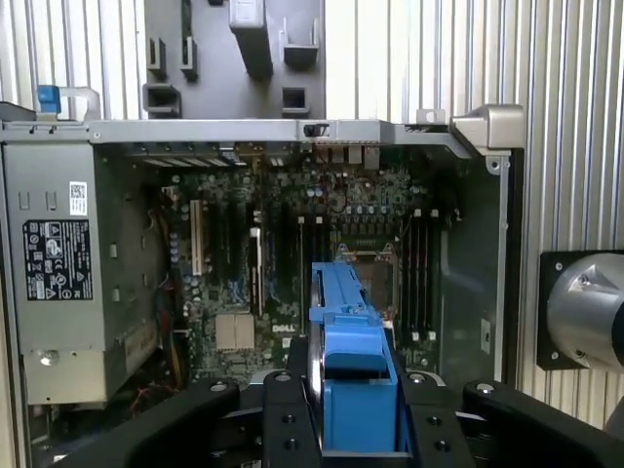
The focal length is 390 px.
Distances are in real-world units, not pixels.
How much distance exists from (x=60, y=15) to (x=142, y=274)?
1.038ft

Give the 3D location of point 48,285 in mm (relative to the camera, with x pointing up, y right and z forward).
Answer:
(-36, -207, 299)

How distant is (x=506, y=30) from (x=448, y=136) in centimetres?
26.0

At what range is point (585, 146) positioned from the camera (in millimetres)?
490

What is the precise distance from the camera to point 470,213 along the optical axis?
1.269 ft

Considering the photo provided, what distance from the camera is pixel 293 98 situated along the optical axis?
1.409 ft

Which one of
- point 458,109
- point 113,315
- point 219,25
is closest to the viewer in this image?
point 113,315

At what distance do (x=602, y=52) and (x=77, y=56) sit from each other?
638 millimetres

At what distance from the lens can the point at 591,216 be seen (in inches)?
19.63

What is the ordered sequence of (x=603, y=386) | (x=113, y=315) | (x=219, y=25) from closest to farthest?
(x=113, y=315)
(x=219, y=25)
(x=603, y=386)

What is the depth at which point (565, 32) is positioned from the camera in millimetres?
477

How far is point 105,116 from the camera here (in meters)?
0.445

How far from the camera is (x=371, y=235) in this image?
45.4 centimetres

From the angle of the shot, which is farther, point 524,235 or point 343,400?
point 524,235

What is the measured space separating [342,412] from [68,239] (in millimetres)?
278

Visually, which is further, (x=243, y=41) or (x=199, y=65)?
(x=199, y=65)

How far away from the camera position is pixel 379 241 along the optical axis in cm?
45.5

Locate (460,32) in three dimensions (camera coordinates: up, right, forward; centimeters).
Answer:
(25.1, 18.0, 46.5)

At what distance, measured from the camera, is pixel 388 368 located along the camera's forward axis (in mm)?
116

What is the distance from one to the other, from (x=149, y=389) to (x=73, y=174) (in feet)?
0.717

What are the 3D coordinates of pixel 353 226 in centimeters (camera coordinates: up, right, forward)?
(1.4, 4.7, 44.9)

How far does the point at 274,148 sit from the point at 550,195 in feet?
1.241
